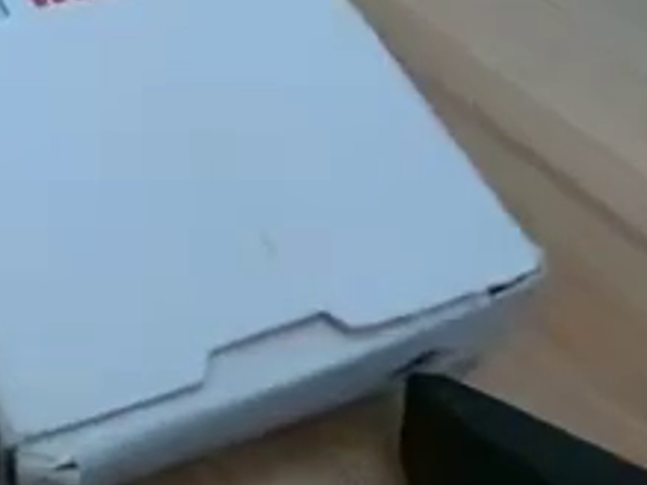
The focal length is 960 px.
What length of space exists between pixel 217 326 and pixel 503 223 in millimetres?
33

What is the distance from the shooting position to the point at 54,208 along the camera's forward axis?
0.10m

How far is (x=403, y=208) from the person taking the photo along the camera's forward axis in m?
0.11

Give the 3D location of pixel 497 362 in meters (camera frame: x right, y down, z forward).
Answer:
(0.019, 0.014, 0.118)

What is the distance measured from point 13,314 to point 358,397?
38 millimetres

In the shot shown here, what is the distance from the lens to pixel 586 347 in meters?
0.12

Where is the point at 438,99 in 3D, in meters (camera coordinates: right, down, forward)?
(0.015, -0.020, 0.140)

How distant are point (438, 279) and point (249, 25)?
0.04 metres

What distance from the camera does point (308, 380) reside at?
95 millimetres

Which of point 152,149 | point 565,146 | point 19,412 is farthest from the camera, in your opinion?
point 565,146

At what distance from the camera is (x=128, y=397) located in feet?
0.29

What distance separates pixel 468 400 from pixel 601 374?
25 mm

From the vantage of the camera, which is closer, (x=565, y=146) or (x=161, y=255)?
(x=161, y=255)

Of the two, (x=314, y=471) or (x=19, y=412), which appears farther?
(x=314, y=471)

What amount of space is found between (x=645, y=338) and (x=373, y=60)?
1.80 inches

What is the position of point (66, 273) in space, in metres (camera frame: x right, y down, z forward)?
(-0.025, 0.003, 0.093)

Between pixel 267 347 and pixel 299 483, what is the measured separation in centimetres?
1.8

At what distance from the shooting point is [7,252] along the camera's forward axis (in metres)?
0.09

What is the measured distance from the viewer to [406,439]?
10.9cm

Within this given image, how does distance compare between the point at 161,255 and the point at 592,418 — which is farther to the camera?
the point at 592,418

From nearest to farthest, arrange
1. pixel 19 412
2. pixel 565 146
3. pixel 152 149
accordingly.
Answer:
pixel 19 412 → pixel 152 149 → pixel 565 146

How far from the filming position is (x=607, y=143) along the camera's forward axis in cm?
14.2

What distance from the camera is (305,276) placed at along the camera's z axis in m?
0.10
